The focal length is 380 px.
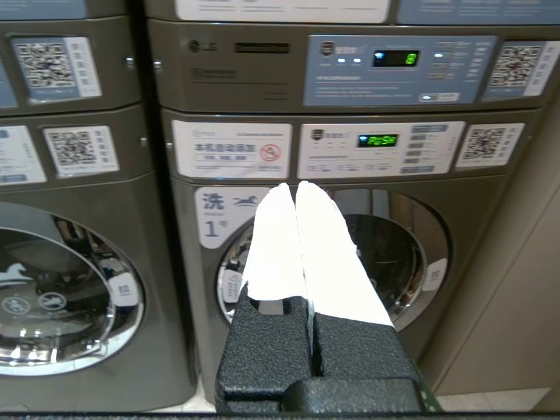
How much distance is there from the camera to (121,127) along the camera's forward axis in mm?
604

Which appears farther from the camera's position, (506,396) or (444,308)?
(506,396)

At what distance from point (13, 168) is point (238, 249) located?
41.1 centimetres

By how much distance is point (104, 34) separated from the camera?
0.518m

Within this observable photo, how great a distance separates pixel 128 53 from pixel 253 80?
0.191 m

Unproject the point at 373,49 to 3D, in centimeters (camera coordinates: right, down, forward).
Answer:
(13.0, -22.6, 54.1)

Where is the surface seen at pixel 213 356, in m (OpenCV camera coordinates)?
(-0.177, 0.384, 0.998)

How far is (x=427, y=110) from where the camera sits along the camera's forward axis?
0.613 meters

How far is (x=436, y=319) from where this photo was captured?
102.4 cm

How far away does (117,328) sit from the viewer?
0.887m

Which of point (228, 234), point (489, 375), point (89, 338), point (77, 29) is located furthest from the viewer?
point (489, 375)

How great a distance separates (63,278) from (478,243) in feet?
2.957

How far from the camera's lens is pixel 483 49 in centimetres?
56.8

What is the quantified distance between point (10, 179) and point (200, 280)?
401mm

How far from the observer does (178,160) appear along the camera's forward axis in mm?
640

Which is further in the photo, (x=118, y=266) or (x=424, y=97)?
(x=118, y=266)

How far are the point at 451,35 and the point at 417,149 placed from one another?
0.590ft

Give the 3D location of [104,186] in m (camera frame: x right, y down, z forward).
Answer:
(-0.310, -0.042, 0.659)

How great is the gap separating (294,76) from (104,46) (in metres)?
0.273

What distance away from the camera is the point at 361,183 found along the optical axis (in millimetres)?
687

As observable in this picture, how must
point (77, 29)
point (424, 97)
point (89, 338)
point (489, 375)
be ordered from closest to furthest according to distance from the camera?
point (77, 29), point (424, 97), point (89, 338), point (489, 375)

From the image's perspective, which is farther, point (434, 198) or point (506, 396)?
point (506, 396)

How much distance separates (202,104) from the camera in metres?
0.573
